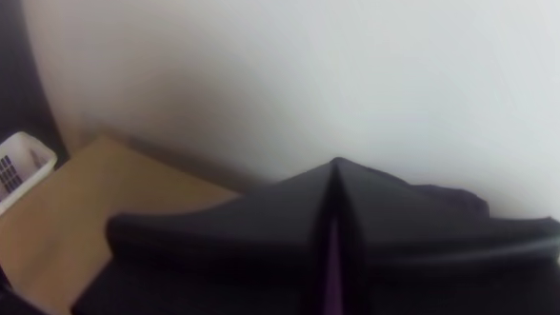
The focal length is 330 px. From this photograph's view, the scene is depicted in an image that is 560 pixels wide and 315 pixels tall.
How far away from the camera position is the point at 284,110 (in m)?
0.632

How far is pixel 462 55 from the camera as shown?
16.46 inches

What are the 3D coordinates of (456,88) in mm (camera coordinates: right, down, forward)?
(277, -102, 454)

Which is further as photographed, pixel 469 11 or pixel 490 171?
pixel 490 171

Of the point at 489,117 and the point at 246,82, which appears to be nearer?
the point at 489,117

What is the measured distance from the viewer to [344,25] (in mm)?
475

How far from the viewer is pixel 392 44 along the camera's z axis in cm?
45.9

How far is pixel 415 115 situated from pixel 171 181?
1.714ft

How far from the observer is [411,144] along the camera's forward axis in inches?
21.73

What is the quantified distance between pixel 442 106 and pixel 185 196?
52.5 centimetres

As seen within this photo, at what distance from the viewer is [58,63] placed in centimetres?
101.9

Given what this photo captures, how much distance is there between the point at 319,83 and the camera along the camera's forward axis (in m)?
0.560

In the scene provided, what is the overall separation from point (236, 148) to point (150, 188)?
22.3 centimetres

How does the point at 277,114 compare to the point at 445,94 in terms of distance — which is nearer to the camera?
the point at 445,94

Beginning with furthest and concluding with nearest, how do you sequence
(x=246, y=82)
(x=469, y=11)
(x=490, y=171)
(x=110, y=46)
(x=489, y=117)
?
1. (x=110, y=46)
2. (x=246, y=82)
3. (x=490, y=171)
4. (x=489, y=117)
5. (x=469, y=11)

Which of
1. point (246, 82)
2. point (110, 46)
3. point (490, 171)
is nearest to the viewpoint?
point (490, 171)

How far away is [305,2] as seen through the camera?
0.481 metres

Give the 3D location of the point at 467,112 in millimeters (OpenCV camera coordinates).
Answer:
(304, -64, 470)

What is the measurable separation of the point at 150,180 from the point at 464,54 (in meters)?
0.676

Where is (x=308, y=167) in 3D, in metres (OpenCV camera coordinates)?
(0.059, 0.020, 0.695)

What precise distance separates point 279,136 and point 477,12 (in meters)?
0.445

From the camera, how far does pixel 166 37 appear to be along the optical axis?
0.666 metres

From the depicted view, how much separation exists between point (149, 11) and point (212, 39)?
19.4 centimetres
